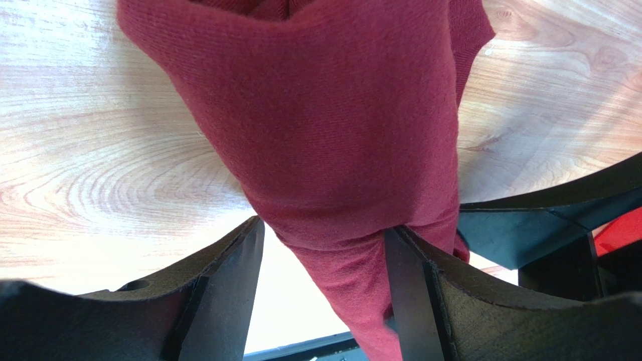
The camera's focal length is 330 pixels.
How far laterally do the gripper fingers have to travel to be aligned with the maroon cloth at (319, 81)? In mm, please. A rough figure will do. Number only. Positive means left. Answer: 1
Teleop check — nudging the hand 20mm forward, would it still be short of the maroon cloth? Answer: No.
